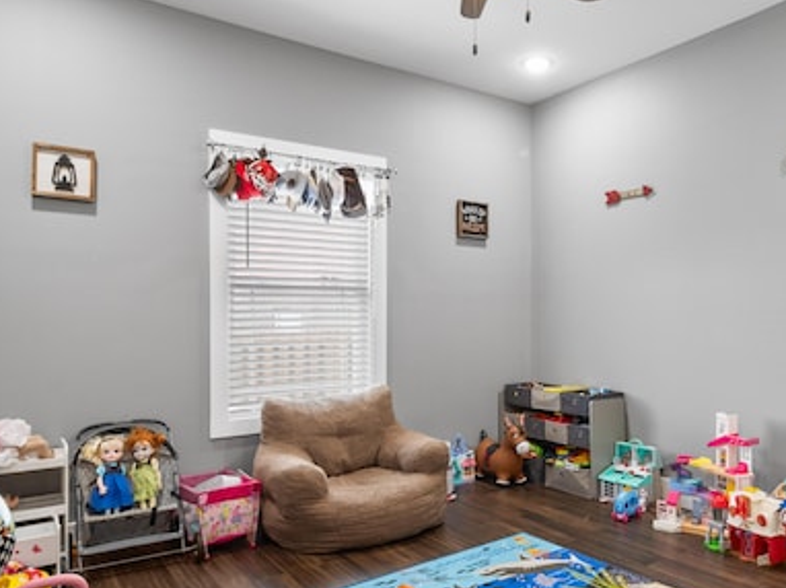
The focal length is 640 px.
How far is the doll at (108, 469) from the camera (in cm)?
313.9
